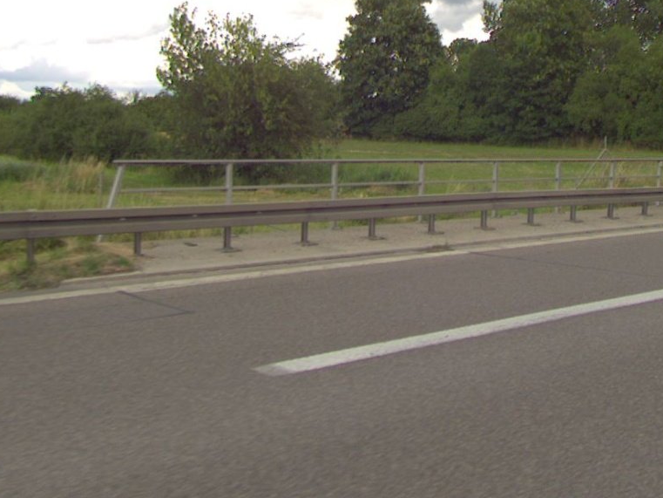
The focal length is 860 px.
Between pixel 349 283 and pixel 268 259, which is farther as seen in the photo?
pixel 268 259

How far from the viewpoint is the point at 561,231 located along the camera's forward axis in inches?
592

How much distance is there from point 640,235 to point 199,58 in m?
28.7

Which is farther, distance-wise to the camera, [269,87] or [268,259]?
[269,87]

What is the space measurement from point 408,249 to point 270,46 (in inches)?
1032

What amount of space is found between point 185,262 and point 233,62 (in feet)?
96.3

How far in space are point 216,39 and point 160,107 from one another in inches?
187

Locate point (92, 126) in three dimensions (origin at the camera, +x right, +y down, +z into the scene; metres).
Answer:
(-15.22, -7.47, 54.66)

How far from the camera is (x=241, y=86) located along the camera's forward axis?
134 feet

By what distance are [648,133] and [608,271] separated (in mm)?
72457

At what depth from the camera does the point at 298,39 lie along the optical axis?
4289 centimetres

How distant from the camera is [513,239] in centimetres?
1407

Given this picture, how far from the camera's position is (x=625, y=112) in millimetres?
78638

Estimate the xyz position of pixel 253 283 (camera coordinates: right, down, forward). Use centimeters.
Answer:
(-87, 35, 961)

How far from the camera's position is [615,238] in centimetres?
1424

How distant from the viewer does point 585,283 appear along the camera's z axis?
31.2 ft

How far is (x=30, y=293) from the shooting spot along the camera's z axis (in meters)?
8.91

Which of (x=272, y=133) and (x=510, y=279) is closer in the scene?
(x=510, y=279)

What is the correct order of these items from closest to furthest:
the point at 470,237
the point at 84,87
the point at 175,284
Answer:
the point at 175,284
the point at 470,237
the point at 84,87

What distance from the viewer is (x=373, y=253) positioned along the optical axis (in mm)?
12193

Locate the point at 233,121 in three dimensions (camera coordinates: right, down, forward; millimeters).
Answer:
(-4410, -5431, 38112)

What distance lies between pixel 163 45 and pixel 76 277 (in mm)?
30770

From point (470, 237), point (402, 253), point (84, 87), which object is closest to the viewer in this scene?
point (402, 253)
